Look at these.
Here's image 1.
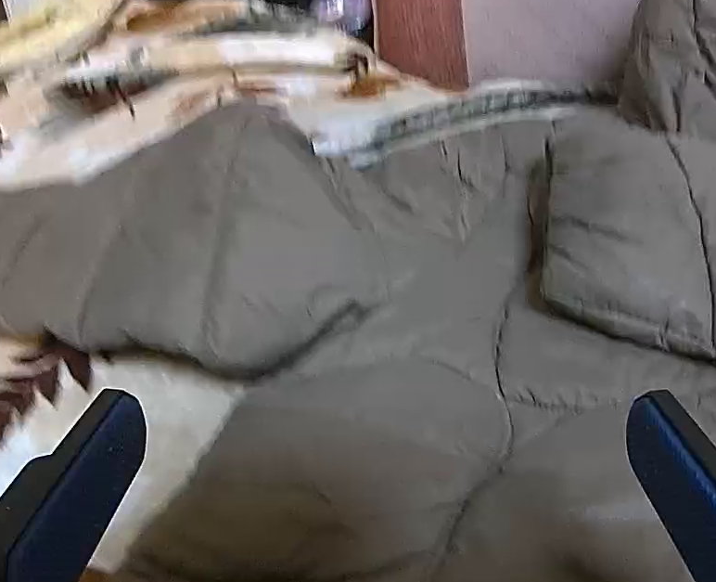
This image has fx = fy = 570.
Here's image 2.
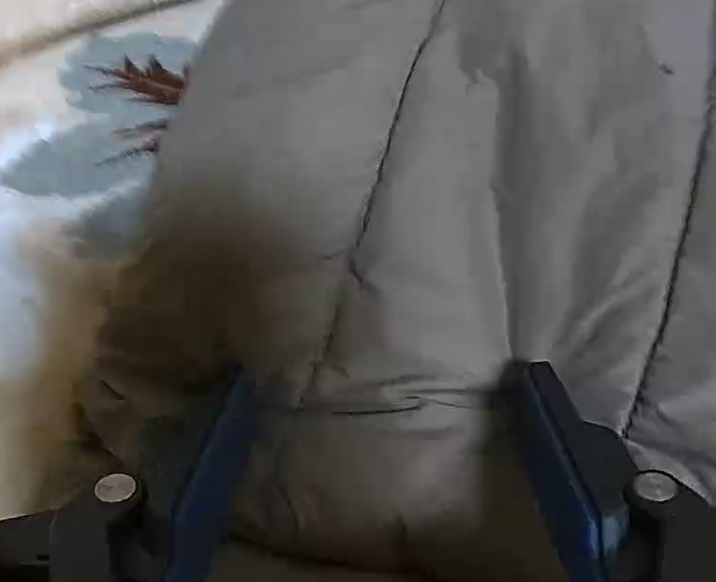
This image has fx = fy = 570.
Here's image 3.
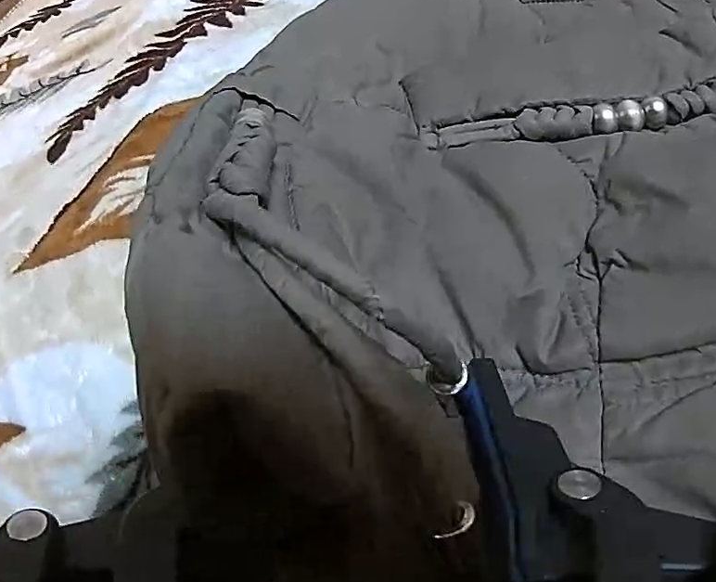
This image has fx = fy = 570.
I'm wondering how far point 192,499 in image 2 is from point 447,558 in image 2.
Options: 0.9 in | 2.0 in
2.0 in
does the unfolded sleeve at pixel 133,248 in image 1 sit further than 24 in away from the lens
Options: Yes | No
No
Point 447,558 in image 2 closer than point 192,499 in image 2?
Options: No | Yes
No
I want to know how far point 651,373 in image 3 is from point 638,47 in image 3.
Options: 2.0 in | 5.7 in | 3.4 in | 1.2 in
5.7 in
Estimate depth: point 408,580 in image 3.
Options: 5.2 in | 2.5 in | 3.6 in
3.6 in
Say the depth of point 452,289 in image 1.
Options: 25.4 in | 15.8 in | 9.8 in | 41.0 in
9.8 in
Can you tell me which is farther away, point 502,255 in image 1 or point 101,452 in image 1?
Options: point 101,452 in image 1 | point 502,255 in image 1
point 502,255 in image 1
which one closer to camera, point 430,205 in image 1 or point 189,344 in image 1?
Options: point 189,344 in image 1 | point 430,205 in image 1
point 189,344 in image 1
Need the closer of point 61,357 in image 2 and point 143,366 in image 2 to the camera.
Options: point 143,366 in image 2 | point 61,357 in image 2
point 143,366 in image 2
